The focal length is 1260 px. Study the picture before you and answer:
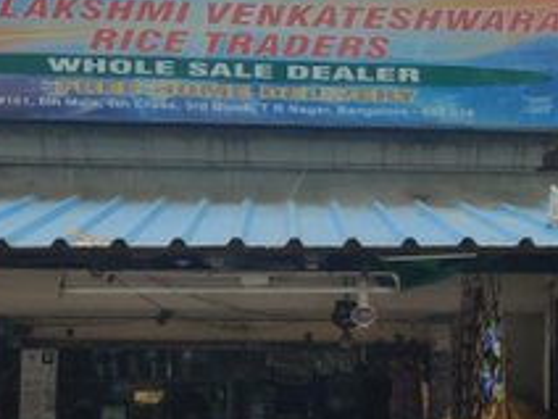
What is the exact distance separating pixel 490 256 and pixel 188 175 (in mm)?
2067

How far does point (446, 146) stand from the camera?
7.66 m

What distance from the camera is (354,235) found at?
6101mm

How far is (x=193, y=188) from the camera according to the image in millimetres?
7542

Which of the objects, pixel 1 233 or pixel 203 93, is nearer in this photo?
pixel 1 233

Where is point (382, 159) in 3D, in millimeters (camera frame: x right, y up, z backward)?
(627, 301, -7632)

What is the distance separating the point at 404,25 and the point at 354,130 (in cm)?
71

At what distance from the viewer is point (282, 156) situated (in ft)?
24.9

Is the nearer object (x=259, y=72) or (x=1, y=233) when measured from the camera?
(x=1, y=233)

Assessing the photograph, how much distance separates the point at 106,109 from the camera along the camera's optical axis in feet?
24.5

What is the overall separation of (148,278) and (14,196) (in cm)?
122

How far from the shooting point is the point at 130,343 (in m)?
8.34

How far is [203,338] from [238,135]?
1.49 m

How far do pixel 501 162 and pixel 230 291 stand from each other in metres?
1.94

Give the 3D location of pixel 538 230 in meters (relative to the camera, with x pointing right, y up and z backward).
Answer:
(1.28, -0.11, -6.24)

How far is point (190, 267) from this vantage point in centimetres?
644

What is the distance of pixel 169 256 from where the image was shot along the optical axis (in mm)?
6252

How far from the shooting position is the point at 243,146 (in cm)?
759

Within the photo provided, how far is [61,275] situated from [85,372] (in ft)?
5.52

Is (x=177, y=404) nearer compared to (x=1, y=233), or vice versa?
(x=1, y=233)

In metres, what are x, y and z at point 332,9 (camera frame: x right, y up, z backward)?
(0.32, 1.21, -7.66)
